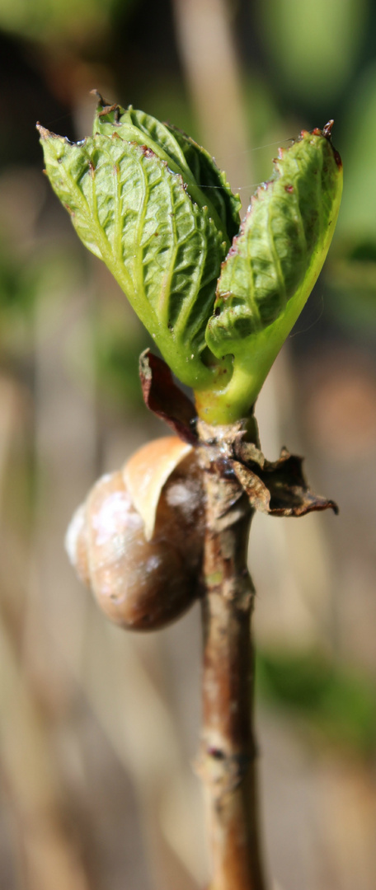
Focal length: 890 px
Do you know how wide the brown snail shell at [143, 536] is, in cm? 1.3 cm
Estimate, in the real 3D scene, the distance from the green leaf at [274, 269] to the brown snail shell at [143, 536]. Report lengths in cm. 3.3 cm
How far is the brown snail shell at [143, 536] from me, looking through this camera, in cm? 9.0 cm
